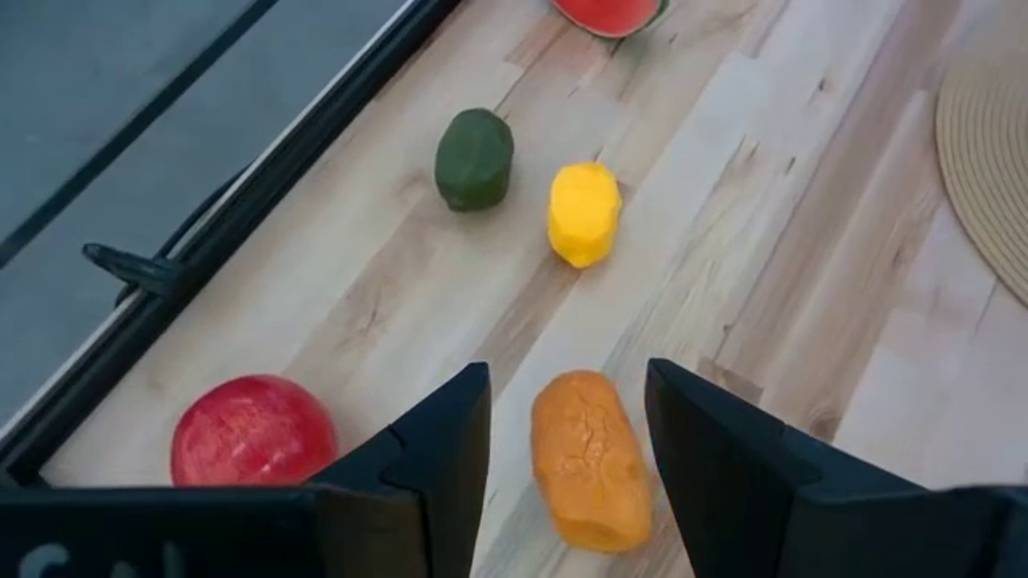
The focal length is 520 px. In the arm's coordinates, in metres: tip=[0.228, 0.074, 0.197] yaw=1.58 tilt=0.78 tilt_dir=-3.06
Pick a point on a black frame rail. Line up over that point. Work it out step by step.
Black frame rail: at (81, 387)
Where the gripper would land: (565, 468)
Gap right in the image ≈ -0.316 m
Gap up in the image ≈ 0.059 m
Image right, in the arm's axes = (cos(yaw), sin(yaw)) = (cos(1.58), sin(1.58)) = (-0.009, 1.000)
Image up, in the arm's axes = (-sin(yaw), cos(yaw)) = (-1.000, -0.009)
Move = gap right × image right + gap up × image up = -0.316 × (-0.009, 1.000) + 0.059 × (-1.000, -0.009) = (-0.056, -0.317) m
New position = tip + move = (0.228, 0.074) + (-0.056, -0.317) = (0.172, -0.243) m
Distance to move = √((-0.056)² + (-0.317)²) = 0.322 m
Lined up already (within 0.02 m)? 0.322 ≥ 0.02, so no
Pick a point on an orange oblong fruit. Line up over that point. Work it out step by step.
Orange oblong fruit: at (587, 456)
Where the gripper would land: (565, 468)
Gap right in the image ≈ 0.010 m
Gap up in the image ≈ 0.006 m
Image right, in the arm's axes = (cos(yaw), sin(yaw)) = (cos(1.58), sin(1.58)) = (-0.009, 1.000)
Image up, in the arm's axes = (-sin(yaw), cos(yaw)) = (-1.000, -0.009)
Move = gap right × image right + gap up × image up = 0.010 × (-0.009, 1.000) + 0.006 × (-1.000, -0.009) = (-0.006, 0.010) m
New position = tip + move = (0.228, 0.074) + (-0.006, 0.010) = (0.222, 0.084) m
Distance to move = √((-0.006)² + 0.010²) = 0.012 m
Lined up already (within 0.02 m)? 0.012 < 0.02, so yes
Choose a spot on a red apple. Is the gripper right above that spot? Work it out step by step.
Red apple: at (254, 432)
Where the gripper would land: (565, 468)
Gap right in the image ≈ -0.155 m
Gap up in the image ≈ 0.017 m
Image right, in the arm's axes = (cos(yaw), sin(yaw)) = (cos(1.58), sin(1.58)) = (-0.009, 1.000)
Image up, in the arm's axes = (-sin(yaw), cos(yaw)) = (-1.000, -0.009)
Move = gap right × image right + gap up × image up = -0.155 × (-0.009, 1.000) + 0.017 × (-1.000, -0.009) = (-0.016, -0.155) m
New position = tip + move = (0.228, 0.074) + (-0.016, -0.155) = (0.212, -0.081) m
Distance to move = √((-0.016)² + (-0.155)²) = 0.156 m
Lined up (within 0.02 m)? 0.156 ≥ 0.02, so no
